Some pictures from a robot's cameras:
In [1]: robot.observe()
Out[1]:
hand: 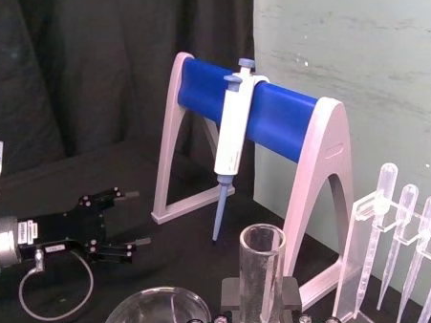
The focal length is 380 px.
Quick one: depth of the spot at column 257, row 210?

Looking through the camera, the spot at column 257, row 210 is about 67.6cm away.

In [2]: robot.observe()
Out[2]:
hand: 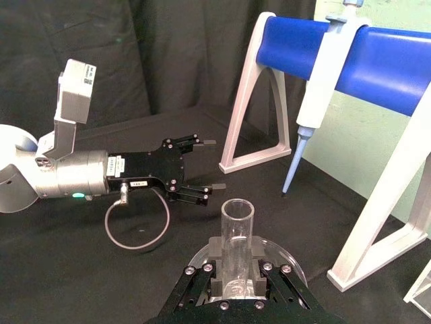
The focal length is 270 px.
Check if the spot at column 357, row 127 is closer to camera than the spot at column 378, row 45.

no

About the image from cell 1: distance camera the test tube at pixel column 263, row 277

The z-distance from the camera to the test tube at pixel column 263, row 277 is 13.7cm.

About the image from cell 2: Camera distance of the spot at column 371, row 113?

Along the camera's viewing axis, the spot at column 371, row 113 is 71.0cm out.

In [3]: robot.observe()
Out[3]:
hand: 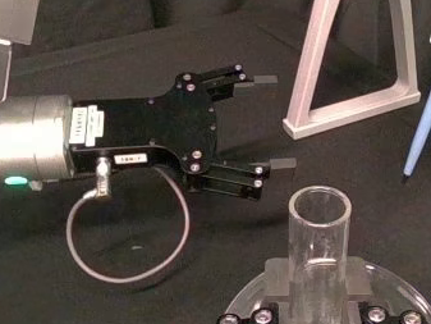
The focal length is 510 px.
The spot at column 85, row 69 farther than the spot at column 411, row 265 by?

Taking the spot at column 411, row 265 as the reference, the spot at column 85, row 69 is farther away by 30.8cm.

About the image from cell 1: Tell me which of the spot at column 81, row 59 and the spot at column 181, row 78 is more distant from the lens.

Comparing how far the spot at column 81, row 59 and the spot at column 181, row 78 are from the camera, the farther is the spot at column 81, row 59.

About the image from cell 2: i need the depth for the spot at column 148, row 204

The camera depth at the spot at column 148, row 204 is 45.0cm.

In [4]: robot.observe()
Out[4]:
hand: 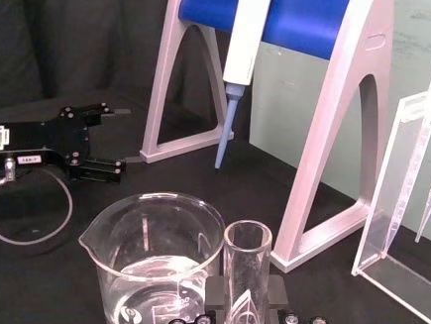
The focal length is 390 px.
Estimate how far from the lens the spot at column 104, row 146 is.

The estimated depth of the spot at column 104, row 146 from the camera is 63.5cm.

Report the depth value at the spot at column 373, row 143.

From the lens, the spot at column 373, row 143 is about 41.3cm away.

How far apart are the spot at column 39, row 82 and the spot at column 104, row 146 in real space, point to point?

Taking depth into account, the spot at column 39, row 82 and the spot at column 104, row 146 are 27.0cm apart.

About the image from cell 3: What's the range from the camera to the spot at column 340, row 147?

The spot at column 340, row 147 is at a depth of 50.2cm.

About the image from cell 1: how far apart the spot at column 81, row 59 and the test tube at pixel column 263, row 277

The vector from the spot at column 81, row 59 to the test tube at pixel column 263, row 277 has a length of 79.4cm.

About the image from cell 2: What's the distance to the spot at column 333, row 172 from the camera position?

The distance from the camera to the spot at column 333, row 172 comes out to 88.8cm.

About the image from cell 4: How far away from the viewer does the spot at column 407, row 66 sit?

Looking through the camera, the spot at column 407, row 66 is about 70.7cm away.

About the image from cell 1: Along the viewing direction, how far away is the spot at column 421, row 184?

The image puts the spot at column 421, row 184 at a depth of 73.5cm.

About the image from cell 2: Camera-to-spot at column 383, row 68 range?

The distance between the lens and the spot at column 383, row 68 is 26.2cm.

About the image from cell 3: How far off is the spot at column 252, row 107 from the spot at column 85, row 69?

Taking depth into account, the spot at column 85, row 69 and the spot at column 252, row 107 are 24.9cm apart.

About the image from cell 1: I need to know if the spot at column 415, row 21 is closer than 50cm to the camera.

no

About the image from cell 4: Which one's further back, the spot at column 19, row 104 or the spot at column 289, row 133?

Seen from the camera, of the spot at column 19, row 104 and the spot at column 289, row 133 the further one is the spot at column 289, row 133.

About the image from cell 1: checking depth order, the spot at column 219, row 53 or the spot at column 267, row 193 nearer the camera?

The nearer to the camera, of the spot at column 219, row 53 and the spot at column 267, row 193, is the spot at column 219, row 53.

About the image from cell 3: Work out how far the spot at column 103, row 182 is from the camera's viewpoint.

The depth of the spot at column 103, row 182 is 33.4cm.

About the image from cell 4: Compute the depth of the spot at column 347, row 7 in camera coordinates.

The camera depth at the spot at column 347, row 7 is 32.2cm.

